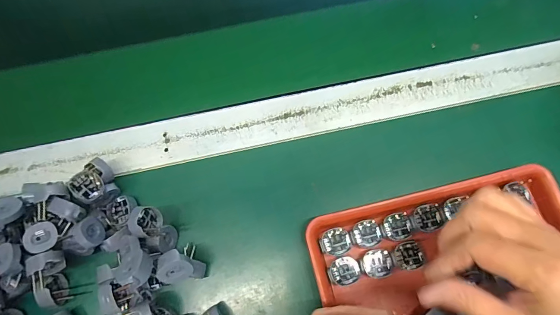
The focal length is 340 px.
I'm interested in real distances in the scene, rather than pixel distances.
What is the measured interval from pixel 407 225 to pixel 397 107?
0.13m

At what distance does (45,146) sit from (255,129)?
0.22 m

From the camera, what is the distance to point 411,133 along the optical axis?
0.48 m

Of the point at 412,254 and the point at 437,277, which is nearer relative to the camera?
the point at 437,277

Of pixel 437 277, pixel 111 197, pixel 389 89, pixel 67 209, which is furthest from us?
pixel 389 89

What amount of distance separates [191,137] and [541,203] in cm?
35.2

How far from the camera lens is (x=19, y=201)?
30.8 centimetres

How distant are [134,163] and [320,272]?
0.22 metres

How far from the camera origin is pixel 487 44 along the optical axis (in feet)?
2.13

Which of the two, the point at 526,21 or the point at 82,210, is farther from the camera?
the point at 526,21

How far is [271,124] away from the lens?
362 millimetres

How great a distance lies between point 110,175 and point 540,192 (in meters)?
0.41

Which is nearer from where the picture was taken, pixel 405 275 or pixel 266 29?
pixel 405 275

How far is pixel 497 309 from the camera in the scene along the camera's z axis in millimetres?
217

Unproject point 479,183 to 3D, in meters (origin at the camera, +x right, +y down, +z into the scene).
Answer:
(0.188, 0.024, 0.321)

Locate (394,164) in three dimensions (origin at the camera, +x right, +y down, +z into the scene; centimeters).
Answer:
(17.0, 1.0, 50.5)

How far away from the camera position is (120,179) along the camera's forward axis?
1.119ft

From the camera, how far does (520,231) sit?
0.22 metres

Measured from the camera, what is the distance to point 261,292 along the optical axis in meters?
0.32

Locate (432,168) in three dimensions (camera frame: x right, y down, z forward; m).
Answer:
(0.215, 0.016, 0.481)

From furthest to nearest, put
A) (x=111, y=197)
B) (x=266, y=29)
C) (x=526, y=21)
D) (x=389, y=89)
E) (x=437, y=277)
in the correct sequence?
1. (x=526, y=21)
2. (x=266, y=29)
3. (x=389, y=89)
4. (x=111, y=197)
5. (x=437, y=277)

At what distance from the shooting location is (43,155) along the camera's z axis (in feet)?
1.17

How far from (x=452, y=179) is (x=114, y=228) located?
0.42m
